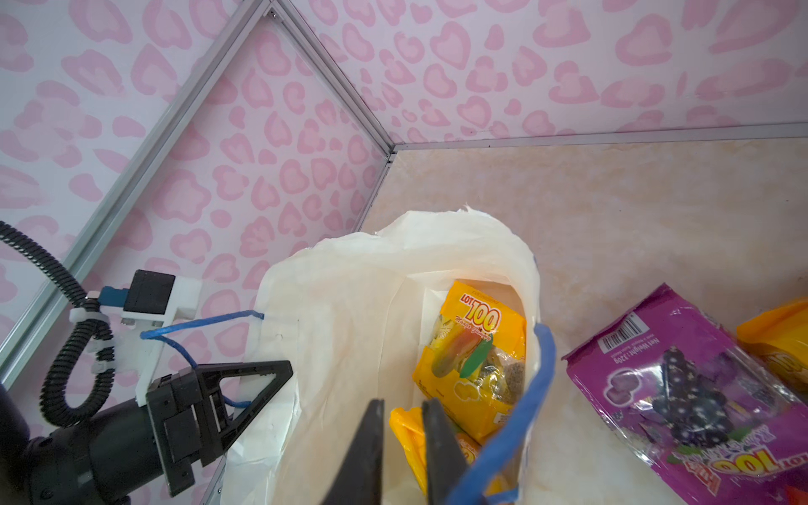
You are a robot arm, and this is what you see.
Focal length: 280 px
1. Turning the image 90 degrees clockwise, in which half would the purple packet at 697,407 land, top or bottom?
bottom
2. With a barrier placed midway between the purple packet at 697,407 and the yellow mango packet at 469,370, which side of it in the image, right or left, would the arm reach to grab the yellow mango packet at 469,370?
left
